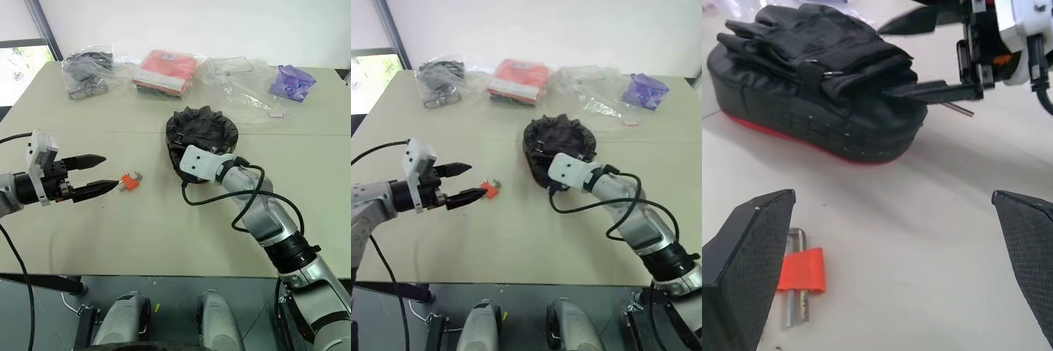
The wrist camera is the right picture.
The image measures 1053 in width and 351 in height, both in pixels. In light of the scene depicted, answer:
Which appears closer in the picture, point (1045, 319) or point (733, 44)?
point (1045, 319)

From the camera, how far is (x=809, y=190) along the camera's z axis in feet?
0.757

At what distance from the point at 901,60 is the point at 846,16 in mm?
96

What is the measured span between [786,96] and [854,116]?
59 mm

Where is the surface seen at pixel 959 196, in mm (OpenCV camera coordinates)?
(72, 19, 258)

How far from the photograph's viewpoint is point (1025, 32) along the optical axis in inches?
7.22

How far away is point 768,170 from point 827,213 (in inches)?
2.59

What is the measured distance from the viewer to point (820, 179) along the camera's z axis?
0.241 metres

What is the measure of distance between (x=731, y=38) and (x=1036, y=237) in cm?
27.4

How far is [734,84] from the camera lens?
9.51 inches

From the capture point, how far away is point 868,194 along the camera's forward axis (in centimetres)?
24.0

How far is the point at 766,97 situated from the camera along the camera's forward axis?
0.778ft

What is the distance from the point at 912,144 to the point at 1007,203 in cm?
21.2

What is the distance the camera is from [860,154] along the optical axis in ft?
0.818

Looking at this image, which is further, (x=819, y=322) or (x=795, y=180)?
(x=795, y=180)

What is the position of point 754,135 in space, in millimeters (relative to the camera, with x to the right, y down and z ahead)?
(-115, -38, 266)

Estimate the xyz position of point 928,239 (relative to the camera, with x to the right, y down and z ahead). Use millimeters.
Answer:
(39, 48, 218)

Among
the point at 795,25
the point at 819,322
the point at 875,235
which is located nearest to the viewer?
the point at 819,322

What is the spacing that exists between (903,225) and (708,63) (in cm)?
22.6

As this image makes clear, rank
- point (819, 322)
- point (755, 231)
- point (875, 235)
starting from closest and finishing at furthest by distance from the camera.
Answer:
point (755, 231), point (819, 322), point (875, 235)

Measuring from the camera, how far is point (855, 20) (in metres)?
0.300

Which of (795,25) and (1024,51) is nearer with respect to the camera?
(1024,51)

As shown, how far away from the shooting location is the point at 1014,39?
19.1 centimetres
